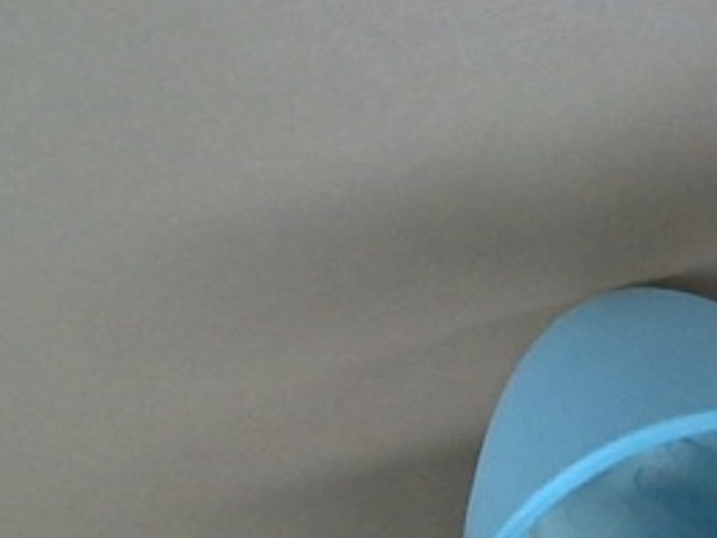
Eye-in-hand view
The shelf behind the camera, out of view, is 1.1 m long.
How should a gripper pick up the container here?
Gently, by its rim or side.
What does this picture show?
It shows part of a blue, open-topped container against a plain greyish-beige surface.
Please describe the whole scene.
A blue, rounded object that looks like a cup or bin sits in the lower right corner, only partly in view. Its lighter blue rim curves around an opening with something bluish and crumpled-looking inside. The rest of the view is a plain, greyish-beige surface with soft shadows across it.
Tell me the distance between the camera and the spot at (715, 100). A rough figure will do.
roughly 9in
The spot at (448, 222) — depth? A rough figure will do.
roughly 10in
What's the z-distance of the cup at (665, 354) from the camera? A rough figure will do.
roughly 7in
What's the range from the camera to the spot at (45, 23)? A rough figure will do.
roughly 10in
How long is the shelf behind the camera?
The shelf is 1.1 m long.
